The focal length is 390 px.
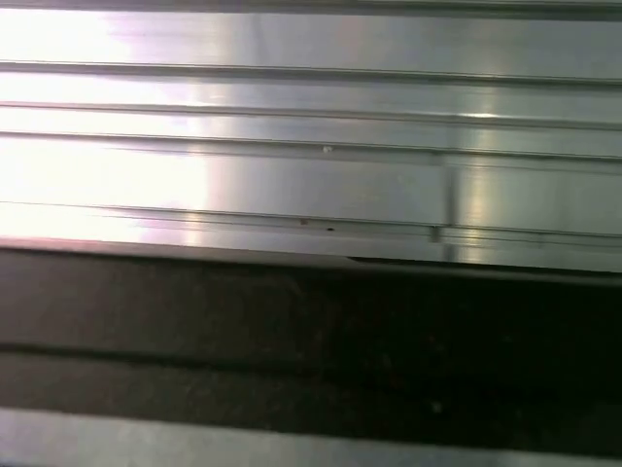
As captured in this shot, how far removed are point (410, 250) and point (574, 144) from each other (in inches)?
4.05

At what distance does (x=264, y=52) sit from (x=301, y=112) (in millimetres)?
37

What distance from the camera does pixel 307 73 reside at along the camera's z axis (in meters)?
0.208

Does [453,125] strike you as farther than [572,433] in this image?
Yes

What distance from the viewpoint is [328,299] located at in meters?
0.202

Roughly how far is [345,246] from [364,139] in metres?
0.060

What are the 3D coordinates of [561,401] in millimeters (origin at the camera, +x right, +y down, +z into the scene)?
(116, 76, 177)

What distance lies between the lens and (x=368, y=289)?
0.203 meters

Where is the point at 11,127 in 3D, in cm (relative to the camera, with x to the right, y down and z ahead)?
(-17.4, -6.3, 22.1)

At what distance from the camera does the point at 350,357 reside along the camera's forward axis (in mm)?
190

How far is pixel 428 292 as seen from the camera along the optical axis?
0.658ft

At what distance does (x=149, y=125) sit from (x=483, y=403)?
8.84 inches

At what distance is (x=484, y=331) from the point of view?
0.627ft

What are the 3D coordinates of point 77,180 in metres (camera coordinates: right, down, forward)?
(-0.136, -0.033, 0.223)

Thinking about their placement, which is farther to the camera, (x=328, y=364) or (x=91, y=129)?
(x=91, y=129)

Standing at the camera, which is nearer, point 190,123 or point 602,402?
point 602,402

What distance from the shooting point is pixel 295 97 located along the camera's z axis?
210mm

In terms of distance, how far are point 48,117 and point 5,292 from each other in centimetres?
10.2

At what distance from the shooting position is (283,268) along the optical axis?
20.8cm

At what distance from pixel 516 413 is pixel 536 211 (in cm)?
10.3

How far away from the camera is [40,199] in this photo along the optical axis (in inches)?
8.82
